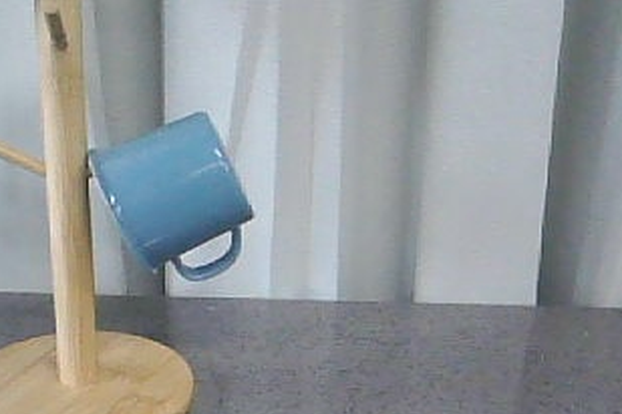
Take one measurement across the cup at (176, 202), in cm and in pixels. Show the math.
True size ≈ 6.5 cm
Edge pixels: (122, 227), (236, 175)
Size in pixels = √((236 - 122)² + (227 - 175)²) = 125 px
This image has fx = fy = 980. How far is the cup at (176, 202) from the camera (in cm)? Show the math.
Depth = focal length · true size / size in pixels = 980 · 6.5 / 125 = 51.0 cm
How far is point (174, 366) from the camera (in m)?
0.61
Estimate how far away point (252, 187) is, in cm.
70.2
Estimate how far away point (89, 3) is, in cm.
65.6
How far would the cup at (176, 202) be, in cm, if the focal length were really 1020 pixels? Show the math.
Depth = focal length · true size / size in pixels = 1020 · 6.5 / 125 = 53.0 cm
